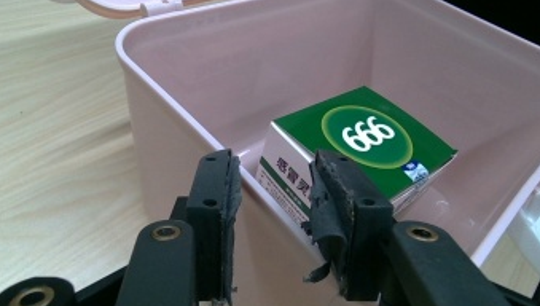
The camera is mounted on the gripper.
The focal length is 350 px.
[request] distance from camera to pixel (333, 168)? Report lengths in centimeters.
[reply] Approx. 9.3 centimeters
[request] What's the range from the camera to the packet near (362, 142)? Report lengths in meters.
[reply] Approx. 0.197 meters
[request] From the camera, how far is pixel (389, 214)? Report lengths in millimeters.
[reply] Approx. 76 millimeters
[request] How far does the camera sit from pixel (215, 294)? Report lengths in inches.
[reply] Approx. 3.0 inches
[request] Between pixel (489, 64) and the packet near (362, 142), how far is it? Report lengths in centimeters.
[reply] Approx. 11.2 centimeters
